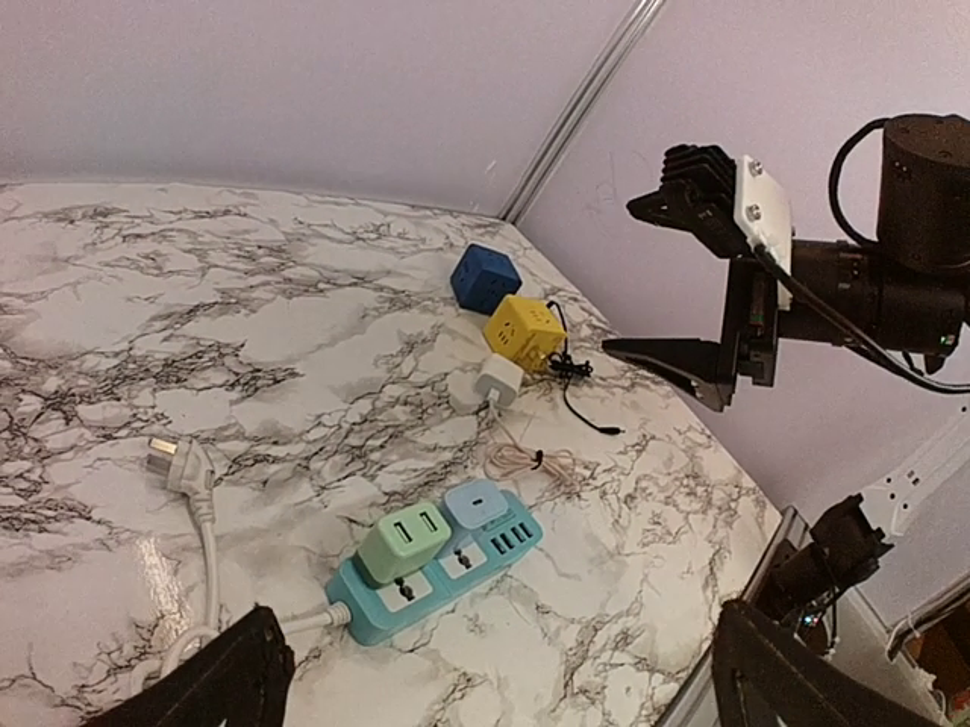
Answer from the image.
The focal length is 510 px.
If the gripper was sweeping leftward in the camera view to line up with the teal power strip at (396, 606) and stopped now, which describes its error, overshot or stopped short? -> stopped short
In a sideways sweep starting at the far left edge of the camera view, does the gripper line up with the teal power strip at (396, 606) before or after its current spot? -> before
